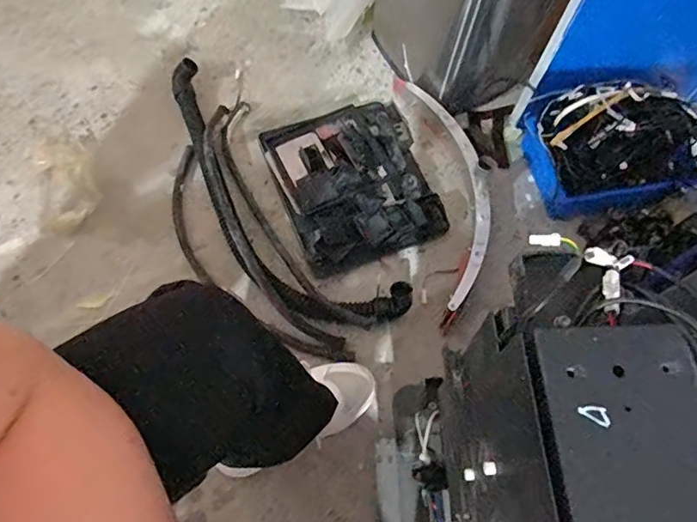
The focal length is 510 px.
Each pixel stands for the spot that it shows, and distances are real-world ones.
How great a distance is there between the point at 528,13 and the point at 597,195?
1.206ft

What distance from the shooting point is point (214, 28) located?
1.191 m

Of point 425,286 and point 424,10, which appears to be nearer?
point 425,286

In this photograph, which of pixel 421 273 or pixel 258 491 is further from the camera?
pixel 421 273

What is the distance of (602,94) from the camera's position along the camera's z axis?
0.911 meters

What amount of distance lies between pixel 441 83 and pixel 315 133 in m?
0.284

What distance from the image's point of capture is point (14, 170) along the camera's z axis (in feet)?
3.297

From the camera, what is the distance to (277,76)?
113.4 centimetres

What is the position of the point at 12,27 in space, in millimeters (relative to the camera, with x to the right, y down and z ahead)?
(-750, -521, 1150)

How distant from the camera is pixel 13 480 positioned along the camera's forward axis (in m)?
0.275

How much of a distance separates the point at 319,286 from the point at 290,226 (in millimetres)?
127

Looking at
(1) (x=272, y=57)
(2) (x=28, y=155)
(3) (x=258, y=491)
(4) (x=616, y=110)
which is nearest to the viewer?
(3) (x=258, y=491)

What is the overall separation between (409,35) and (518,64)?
0.252m

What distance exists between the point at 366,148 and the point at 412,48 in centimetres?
32.8

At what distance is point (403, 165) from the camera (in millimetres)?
999

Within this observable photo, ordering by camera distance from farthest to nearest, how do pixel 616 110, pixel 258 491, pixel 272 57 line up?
pixel 272 57 > pixel 616 110 > pixel 258 491

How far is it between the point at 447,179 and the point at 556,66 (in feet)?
0.925

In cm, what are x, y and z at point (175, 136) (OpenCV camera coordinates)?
(-35.0, -25.4, 103.8)

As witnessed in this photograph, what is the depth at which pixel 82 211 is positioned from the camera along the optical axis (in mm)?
957

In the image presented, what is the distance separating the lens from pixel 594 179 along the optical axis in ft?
3.072

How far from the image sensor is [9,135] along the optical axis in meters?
1.043

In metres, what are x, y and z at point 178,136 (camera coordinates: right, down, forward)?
(-0.345, -0.252, 1.039)

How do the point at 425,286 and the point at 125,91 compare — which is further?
the point at 125,91
